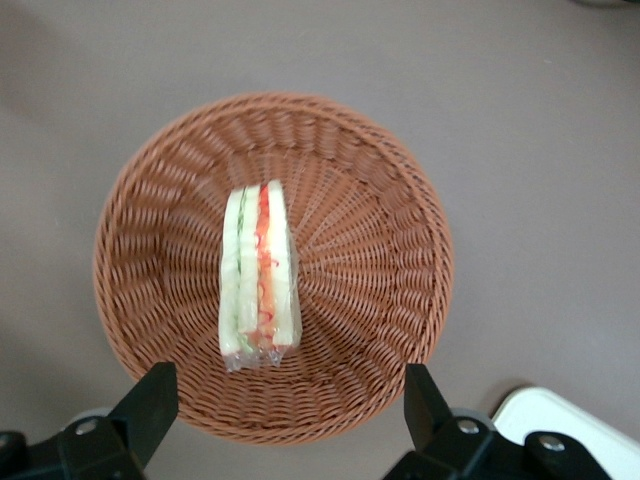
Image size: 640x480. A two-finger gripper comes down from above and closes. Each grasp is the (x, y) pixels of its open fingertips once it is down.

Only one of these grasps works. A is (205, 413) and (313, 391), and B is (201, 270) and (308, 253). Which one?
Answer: B

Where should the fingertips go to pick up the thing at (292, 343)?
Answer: [[195, 265], [316, 264]]

